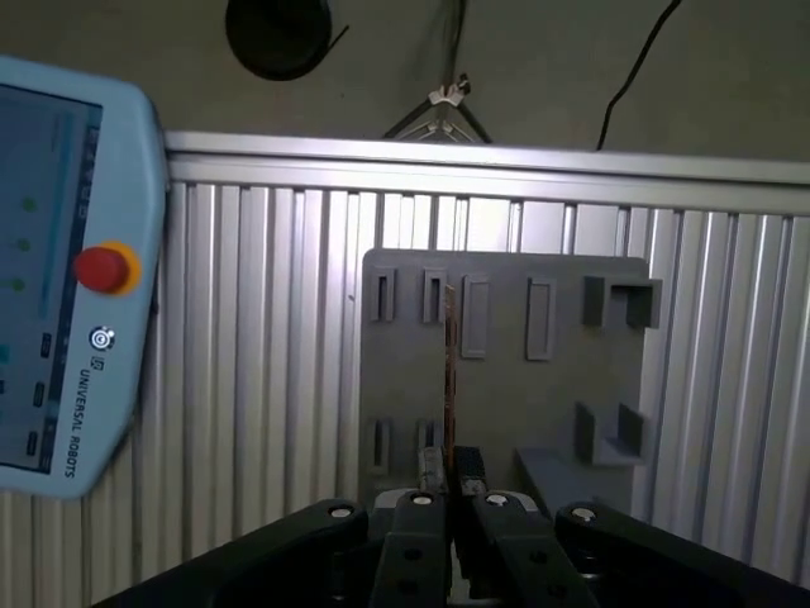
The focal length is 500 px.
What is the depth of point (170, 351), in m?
0.374
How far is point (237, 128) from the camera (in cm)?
116.5
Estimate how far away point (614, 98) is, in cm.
113.0
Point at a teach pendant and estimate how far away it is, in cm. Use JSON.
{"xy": [52, 279], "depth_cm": 34.2}
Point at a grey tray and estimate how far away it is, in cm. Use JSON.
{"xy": [505, 399], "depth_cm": 36.8}
